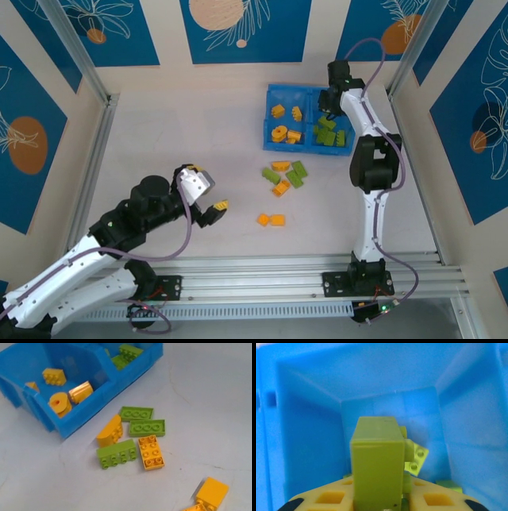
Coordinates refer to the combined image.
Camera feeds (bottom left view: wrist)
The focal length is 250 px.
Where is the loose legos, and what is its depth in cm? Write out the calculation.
Pixel: (132, 442)
Endpoints: (99, 459), (136, 448)
Apparent span = sqrt((136 - 99)**2 + (459 - 448)**2) = 39 px
Physical span ~ 6.1 cm
Distance = focal length * physical span / apparent span = 250 * 6.1 / 39 = 39.1 cm
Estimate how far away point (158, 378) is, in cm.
55.4
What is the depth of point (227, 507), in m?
0.344
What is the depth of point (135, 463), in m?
0.419
